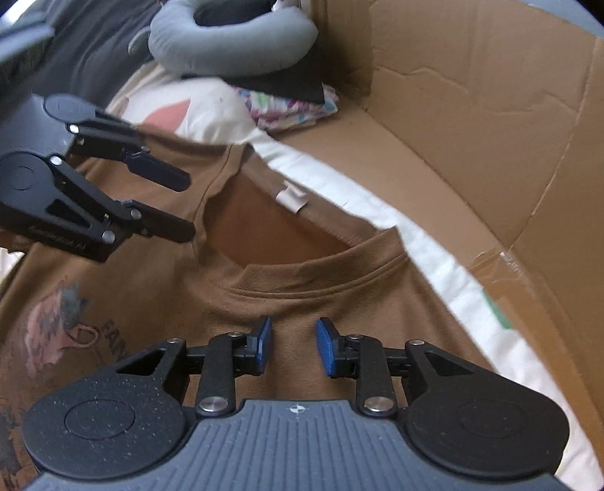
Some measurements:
depth at the brown T-shirt seen at <340, 314> ... 0.158 meters.
depth at point <112, 83> ... 0.376 meters.
depth at the white sheet seen at <432, 244> ... 0.212 meters.
depth at the dark garment seen at <279, 85> ... 0.357 meters.
depth at the grey neck pillow seen at <234, 38> ... 0.297 meters.
depth at the patterned cloth seen at <298, 108> ... 0.363 meters.
the patterned cloth seen at <298, 108> → the white sheet seen at <432, 244> length ... 0.275 meters.
point <344, 137> depth estimate ... 0.348 meters.
